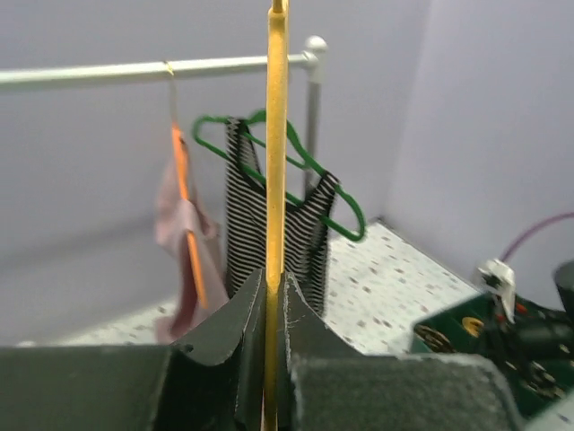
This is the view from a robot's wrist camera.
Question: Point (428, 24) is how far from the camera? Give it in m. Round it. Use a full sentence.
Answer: In camera coordinates, point (428, 24) has a depth of 0.92 m.

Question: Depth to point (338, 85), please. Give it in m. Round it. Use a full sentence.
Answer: Relative to the camera, point (338, 85) sits at a depth of 0.84 m.

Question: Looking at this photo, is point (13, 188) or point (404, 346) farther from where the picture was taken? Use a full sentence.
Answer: Of point (13, 188) and point (404, 346), the more remote from the camera is point (404, 346).

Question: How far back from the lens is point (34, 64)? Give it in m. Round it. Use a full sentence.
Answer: Relative to the camera, point (34, 64) sits at a depth of 0.52 m.

